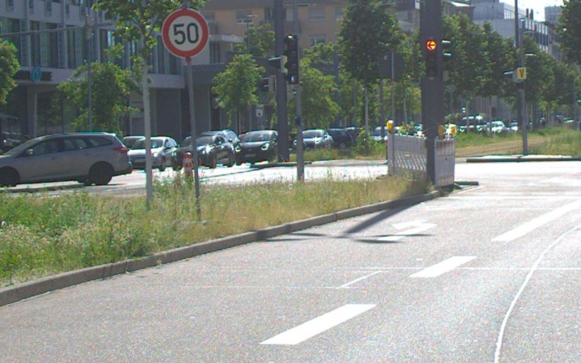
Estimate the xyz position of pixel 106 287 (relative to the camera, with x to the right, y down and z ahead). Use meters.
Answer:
(-1.64, 0.95, 19.01)

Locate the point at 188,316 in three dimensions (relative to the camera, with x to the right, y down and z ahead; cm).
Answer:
(-78, 103, 1631)

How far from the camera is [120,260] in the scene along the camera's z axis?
20933 millimetres

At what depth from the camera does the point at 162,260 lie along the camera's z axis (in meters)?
21.3

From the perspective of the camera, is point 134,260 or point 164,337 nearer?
point 164,337

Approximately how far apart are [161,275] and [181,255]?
1589 millimetres

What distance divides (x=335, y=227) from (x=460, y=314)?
1250cm

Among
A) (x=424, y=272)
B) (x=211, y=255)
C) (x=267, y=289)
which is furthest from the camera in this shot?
(x=211, y=255)

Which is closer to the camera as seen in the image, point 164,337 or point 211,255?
point 164,337

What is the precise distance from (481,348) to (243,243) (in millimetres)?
10873

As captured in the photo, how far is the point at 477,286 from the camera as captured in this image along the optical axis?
1916 cm

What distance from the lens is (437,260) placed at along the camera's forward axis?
879 inches

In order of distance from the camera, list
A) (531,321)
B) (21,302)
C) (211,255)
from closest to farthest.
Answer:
(531,321) → (21,302) → (211,255)

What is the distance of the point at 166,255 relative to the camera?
2181cm

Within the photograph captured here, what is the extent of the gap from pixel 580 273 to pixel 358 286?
8.56ft

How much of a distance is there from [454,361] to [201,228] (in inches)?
455

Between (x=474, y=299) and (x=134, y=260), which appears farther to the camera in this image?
(x=134, y=260)

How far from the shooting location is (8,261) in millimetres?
20189

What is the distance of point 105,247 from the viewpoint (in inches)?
834

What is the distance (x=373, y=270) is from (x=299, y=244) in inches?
180

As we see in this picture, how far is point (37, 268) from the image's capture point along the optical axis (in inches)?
795

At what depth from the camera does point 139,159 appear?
193ft

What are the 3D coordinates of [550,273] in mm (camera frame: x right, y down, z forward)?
(2494, 878, 20313)
